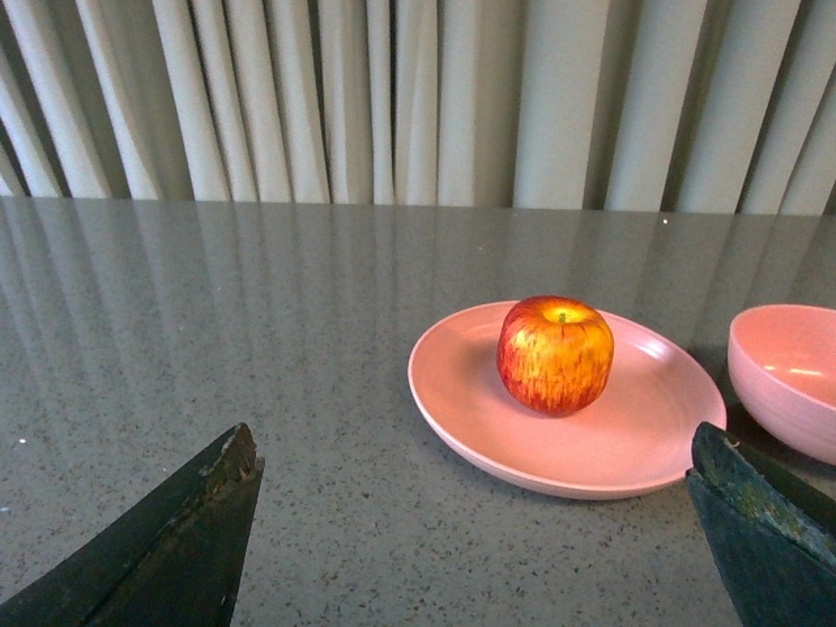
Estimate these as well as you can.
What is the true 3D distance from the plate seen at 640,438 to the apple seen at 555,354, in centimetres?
7.8
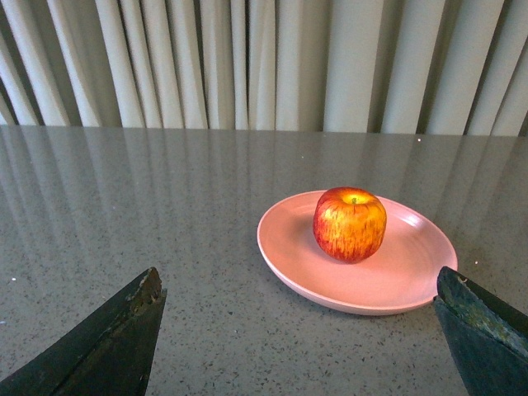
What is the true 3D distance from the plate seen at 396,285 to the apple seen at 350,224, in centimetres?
7.5
